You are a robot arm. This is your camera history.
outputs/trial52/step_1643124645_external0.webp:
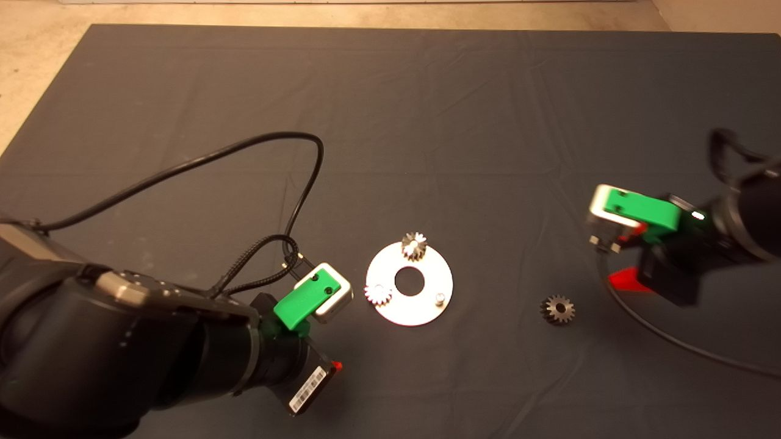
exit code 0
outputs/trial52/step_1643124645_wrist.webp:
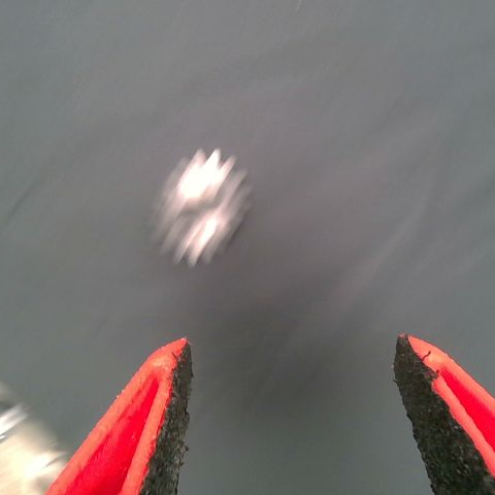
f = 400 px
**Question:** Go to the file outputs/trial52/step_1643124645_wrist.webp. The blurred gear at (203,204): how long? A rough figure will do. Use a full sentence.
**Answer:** The estimated length of the blurred gear at (203,204) is 63 mm.

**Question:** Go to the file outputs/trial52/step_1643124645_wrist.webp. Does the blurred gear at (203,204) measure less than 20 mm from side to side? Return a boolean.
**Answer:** False

